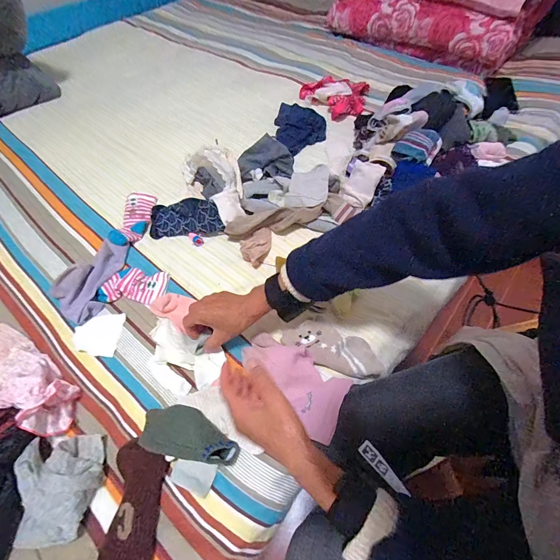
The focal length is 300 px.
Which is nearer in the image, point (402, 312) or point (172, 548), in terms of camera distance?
point (172, 548)

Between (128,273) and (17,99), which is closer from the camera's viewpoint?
(128,273)

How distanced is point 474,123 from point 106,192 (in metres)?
0.825

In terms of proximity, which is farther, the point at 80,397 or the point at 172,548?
the point at 80,397

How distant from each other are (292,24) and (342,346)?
48.97 inches

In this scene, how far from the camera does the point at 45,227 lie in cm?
63.4

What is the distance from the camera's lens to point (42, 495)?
36.6 cm

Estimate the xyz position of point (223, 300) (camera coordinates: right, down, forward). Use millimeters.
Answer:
(-85, 30, 455)

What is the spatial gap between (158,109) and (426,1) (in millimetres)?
856

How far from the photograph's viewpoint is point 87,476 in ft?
1.268

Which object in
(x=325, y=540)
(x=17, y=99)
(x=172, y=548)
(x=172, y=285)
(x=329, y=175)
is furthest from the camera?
(x=17, y=99)

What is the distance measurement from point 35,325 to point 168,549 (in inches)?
16.01

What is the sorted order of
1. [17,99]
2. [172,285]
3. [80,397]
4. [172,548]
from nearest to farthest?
[172,548], [80,397], [172,285], [17,99]

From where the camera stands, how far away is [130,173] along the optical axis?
71.9cm

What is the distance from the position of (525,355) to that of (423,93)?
0.594 m

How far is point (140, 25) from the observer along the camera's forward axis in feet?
3.845

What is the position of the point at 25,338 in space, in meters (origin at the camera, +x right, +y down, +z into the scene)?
(-0.418, 0.096, 0.501)

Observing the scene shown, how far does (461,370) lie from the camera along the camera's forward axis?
0.396 meters

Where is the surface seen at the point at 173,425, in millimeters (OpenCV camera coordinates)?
(-143, 195, 407)

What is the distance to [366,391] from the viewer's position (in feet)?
1.317

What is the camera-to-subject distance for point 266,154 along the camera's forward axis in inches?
26.31

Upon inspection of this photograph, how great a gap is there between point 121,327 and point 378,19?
45.73 inches

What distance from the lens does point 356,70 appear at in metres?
0.965
